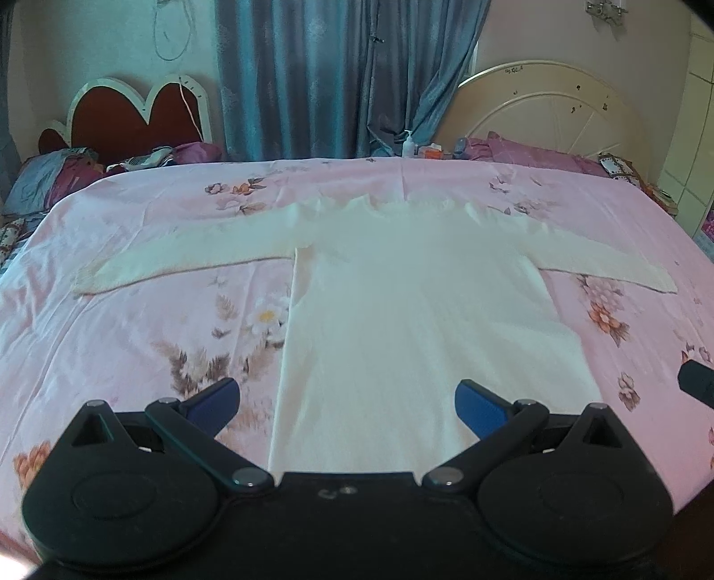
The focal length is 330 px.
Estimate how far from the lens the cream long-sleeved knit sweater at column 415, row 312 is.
15.5 inches
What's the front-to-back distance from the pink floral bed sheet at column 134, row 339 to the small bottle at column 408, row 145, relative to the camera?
47.7 inches
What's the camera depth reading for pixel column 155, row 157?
56.2 inches
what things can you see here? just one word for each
sweater, bed, sheet, curtains, headboards, pillows, bottle, gripper
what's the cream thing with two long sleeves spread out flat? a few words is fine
a long-sleeved top
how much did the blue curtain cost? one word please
unknown
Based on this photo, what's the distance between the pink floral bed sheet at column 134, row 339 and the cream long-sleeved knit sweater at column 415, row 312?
13.8 inches
